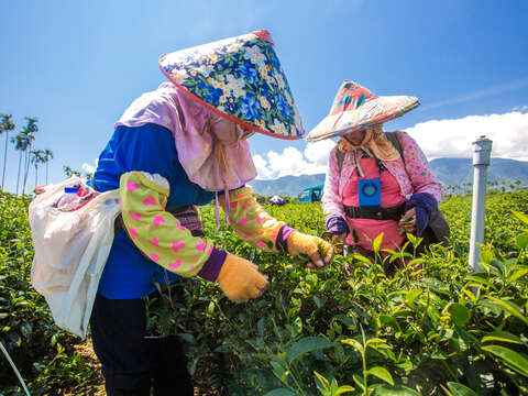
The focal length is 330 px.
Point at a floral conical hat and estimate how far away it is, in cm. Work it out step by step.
Position in the image: (239, 83)
Edge pixels: (162, 55), (304, 129)
Size in the image = sqrt((304 - 162)**2 + (129 - 55)**2) = 160 px
Real size ~ 36.9 cm
Distance from the camera = focal length * real size / size in the image = 330 * 36.9 / 160 = 76.1 cm
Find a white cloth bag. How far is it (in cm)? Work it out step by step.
Position in the image: (70, 252)
Edge pixels: (66, 329), (75, 177)
Size in the image = sqrt((75 - 66)**2 + (329 - 177)**2) = 152 px
Real size ~ 37.3 cm
Distance from the camera = focal length * real size / size in the image = 330 * 37.3 / 152 = 81.0 cm
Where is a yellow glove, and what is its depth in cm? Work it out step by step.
Position in the image: (241, 279)
Edge pixels: (222, 266), (261, 293)
Size in the image = sqrt((261 - 222)**2 + (293 - 266)**2) = 47 px
Real size ~ 10.9 cm
Distance from the camera = focal length * real size / size in the image = 330 * 10.9 / 47 = 76.5 cm
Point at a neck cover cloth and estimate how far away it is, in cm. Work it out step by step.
Position in the image: (197, 138)
Edge pixels: (141, 96), (252, 179)
Size in the image = sqrt((252 - 141)**2 + (179 - 96)**2) = 139 px
Real size ~ 36.8 cm
Distance from the camera = focal length * real size / size in the image = 330 * 36.8 / 139 = 87.4 cm
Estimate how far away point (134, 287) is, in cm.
86.4
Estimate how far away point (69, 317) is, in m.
0.791
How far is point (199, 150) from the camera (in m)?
0.840
